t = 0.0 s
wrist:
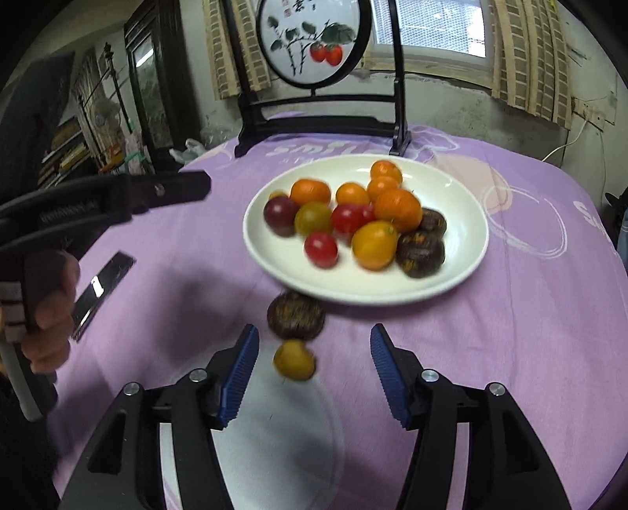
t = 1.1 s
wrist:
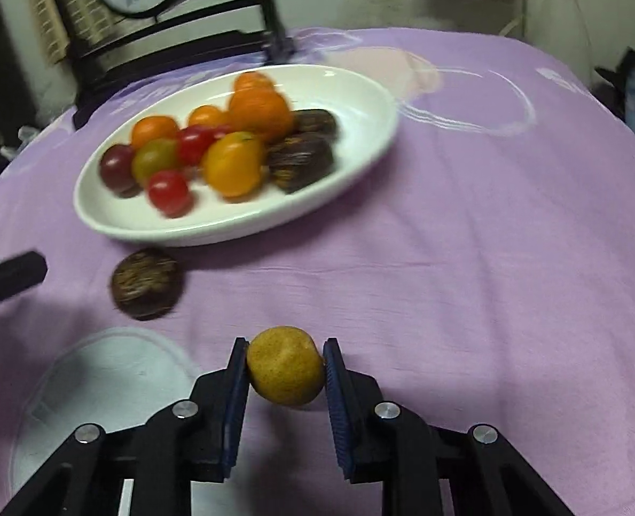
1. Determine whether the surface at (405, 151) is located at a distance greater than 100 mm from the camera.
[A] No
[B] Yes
B
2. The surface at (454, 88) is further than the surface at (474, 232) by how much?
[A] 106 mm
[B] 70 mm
A
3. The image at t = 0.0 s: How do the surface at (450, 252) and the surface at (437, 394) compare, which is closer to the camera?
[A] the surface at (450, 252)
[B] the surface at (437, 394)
B
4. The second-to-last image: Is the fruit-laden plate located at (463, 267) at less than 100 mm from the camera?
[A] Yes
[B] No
B
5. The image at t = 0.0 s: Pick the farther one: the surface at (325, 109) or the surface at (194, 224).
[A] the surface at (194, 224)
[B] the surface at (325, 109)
B
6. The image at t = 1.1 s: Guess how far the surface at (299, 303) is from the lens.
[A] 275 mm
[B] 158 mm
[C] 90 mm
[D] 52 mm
B
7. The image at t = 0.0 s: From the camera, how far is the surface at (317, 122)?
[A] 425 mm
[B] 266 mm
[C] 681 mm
A
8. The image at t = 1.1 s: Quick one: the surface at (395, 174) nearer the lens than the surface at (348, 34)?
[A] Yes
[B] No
A
